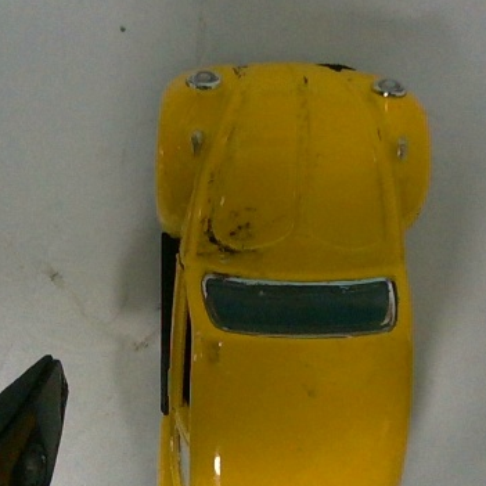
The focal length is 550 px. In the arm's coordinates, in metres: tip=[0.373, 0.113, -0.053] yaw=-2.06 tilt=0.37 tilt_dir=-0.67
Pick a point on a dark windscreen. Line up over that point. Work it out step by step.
Dark windscreen: pixel (297, 306)
Spot straight below the gripper: (262, 360)
Gap right in the image ≈ 0.002 m
Gap up in the image ≈ 0.015 m
Image right, in the arm's axes = (cos(yaw), sin(yaw)) = (cos(-2.06), sin(-2.06)) = (-0.470, -0.883)
Image up, in the arm's axes = (-sin(yaw), cos(yaw)) = (0.883, -0.470)
Move = gap right × image right + gap up × image up = 0.002 × (-0.470, -0.883) + 0.015 × (0.883, -0.470) = (0.012, -0.009) m
Target = tip + move = (0.373, 0.113) + (0.012, -0.009) = (0.385, 0.104) m
Length of the move = √(0.012² + (-0.009)²) = 0.015 m
Already lined up (within 0.02 m)? 0.015 < 0.02, so yes
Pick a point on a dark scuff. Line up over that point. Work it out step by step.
Dark scuff: pixel (227, 231)
Spot straight below the gripper: (262, 360)
Gap right in the image ≈ -0.008 m
Gap up in the image ≈ 0.025 m
Image right, in the arm's axes = (cos(yaw), sin(yaw)) = (cos(-2.06), sin(-2.06)) = (-0.470, -0.883)
Image up, in the arm's axes = (-sin(yaw), cos(yaw)) = (0.883, -0.470)
Move = gap right × image right + gap up × image up = -0.008 × (-0.470, -0.883) + 0.025 × (0.883, -0.470) = (0.026, -0.005) m
Target = tip + move = (0.373, 0.113) + (0.026, -0.005) = (0.399, 0.108) m
Length of the move = √(0.026² + (-0.005)²) = 0.026 m
Already lined up (within 0.02 m)? 0.026 ≥ 0.02, so no
